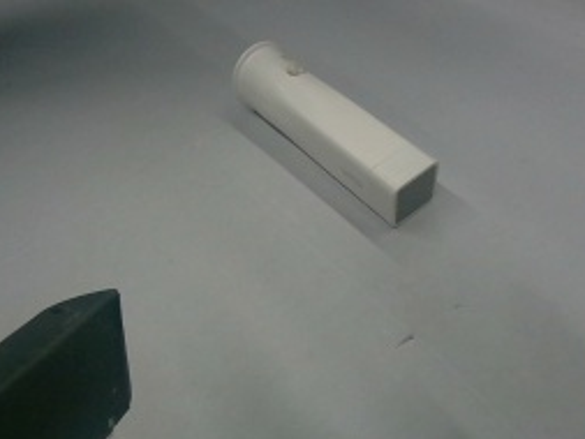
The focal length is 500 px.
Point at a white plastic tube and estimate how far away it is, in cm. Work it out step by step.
Position in the image: (375, 162)
Endpoints: (312, 156), (355, 104)
Apparent size = sqrt((355 - 312)**2 + (156 - 104)**2) = 67 px
Actual size ~ 2.3 cm
Distance = focal length * actual size / apparent size = 500 * 2.3 / 67 = 17.2 cm
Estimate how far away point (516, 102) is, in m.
0.19
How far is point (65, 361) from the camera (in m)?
0.07
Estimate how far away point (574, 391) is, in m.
0.13
